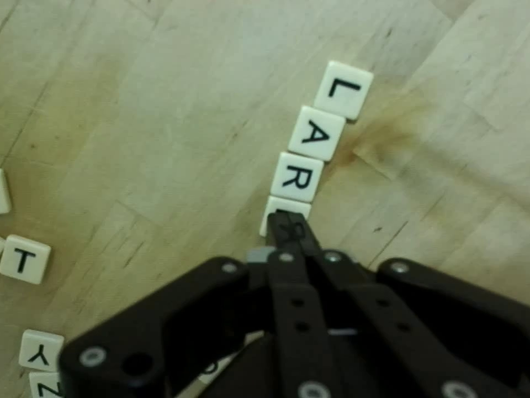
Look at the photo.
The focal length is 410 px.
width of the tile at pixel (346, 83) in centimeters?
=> 2 cm
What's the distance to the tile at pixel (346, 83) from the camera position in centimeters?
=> 16 cm
